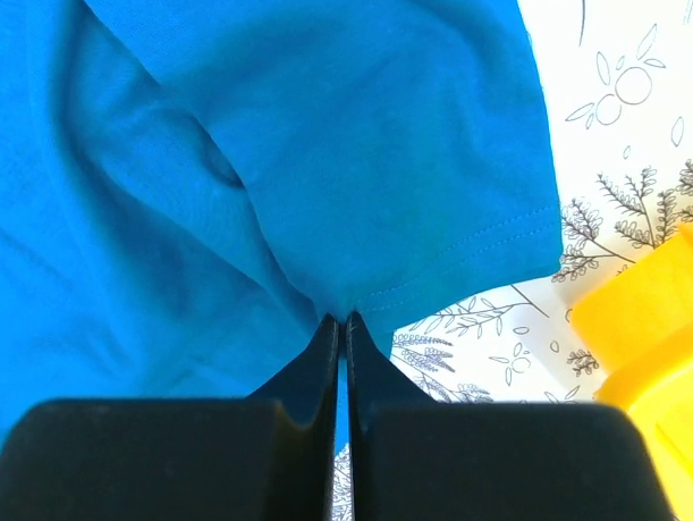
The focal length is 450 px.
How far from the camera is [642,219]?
0.540 ft

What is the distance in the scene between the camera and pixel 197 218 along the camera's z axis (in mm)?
148

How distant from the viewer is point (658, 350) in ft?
0.402

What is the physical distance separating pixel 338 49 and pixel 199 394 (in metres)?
0.146

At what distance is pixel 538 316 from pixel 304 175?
0.110m

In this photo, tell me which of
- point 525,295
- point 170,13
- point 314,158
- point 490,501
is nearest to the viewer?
point 490,501

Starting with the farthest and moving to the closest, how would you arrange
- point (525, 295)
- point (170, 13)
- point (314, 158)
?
point (525, 295) > point (314, 158) > point (170, 13)

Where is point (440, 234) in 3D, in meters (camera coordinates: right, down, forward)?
(0.033, -0.009, 0.156)

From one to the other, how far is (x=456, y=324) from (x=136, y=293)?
0.403 ft

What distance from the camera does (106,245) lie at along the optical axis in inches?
5.94

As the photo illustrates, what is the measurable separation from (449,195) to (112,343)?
138 millimetres

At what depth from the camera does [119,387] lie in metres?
0.178

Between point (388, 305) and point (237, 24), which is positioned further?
point (388, 305)

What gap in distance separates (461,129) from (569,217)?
0.057m

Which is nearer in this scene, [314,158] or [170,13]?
[170,13]

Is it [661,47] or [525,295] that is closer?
[661,47]

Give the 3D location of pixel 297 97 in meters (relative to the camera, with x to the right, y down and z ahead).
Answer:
(-0.015, -0.050, 0.138)

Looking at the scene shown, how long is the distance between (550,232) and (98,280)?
162 mm

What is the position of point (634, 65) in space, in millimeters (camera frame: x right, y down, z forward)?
(93, -63, 143)

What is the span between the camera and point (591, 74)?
0.144 meters

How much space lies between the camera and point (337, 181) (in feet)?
0.487

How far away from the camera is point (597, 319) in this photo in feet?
0.551

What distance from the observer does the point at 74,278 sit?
0.164 m
